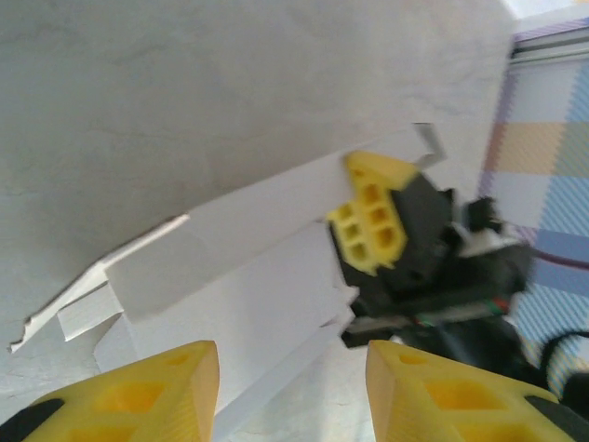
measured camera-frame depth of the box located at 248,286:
13 inches.
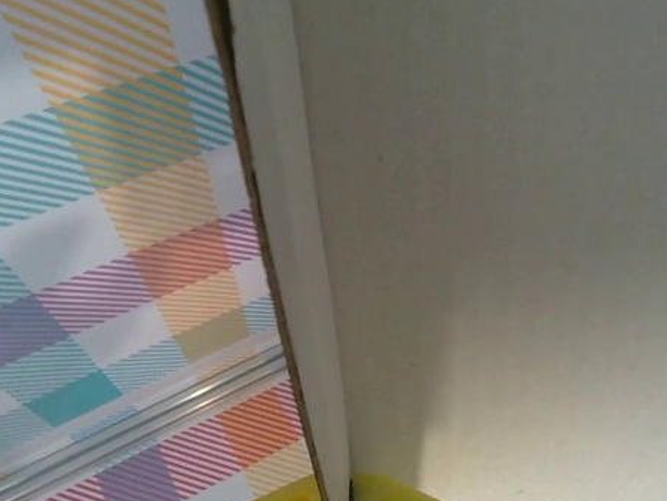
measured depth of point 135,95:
16 inches.
